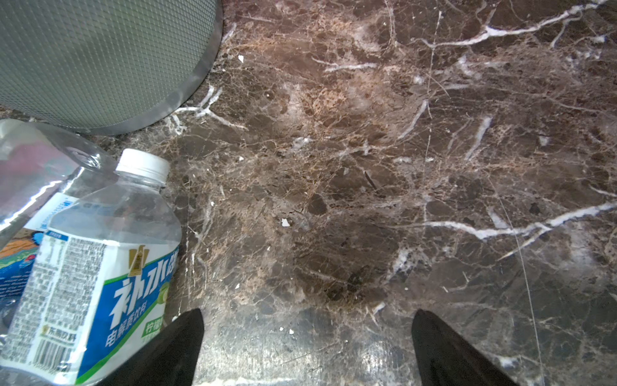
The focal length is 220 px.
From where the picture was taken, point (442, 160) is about 183 millimetres away.
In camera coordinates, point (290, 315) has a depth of 171 millimetres.
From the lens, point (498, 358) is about 156 millimetres away.
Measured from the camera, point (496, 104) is 188 millimetres away.
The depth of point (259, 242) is 183 millimetres.
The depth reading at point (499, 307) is 162 millimetres.
